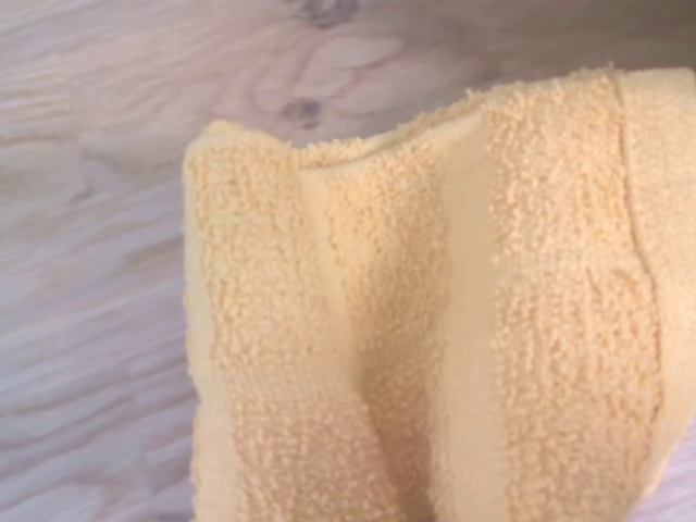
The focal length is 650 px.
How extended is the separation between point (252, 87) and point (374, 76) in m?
0.037

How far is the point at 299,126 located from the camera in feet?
0.623

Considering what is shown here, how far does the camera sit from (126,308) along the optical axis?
0.578ft

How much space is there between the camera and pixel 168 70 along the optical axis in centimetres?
19.8

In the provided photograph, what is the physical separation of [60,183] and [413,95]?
105 millimetres

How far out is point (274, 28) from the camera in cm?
20.1

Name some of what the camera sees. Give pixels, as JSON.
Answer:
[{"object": "cloth", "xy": [435, 327]}]

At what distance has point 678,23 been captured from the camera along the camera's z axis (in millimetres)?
202

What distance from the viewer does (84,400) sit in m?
0.171

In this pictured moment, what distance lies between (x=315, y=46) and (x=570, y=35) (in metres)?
0.078

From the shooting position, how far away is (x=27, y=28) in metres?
0.200

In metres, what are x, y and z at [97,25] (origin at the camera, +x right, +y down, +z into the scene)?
(-0.079, -0.073, 0.201)

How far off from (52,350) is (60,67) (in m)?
0.086

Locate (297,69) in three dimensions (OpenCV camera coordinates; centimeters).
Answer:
(-1.8, -5.9, 19.7)

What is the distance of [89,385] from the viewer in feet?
0.562
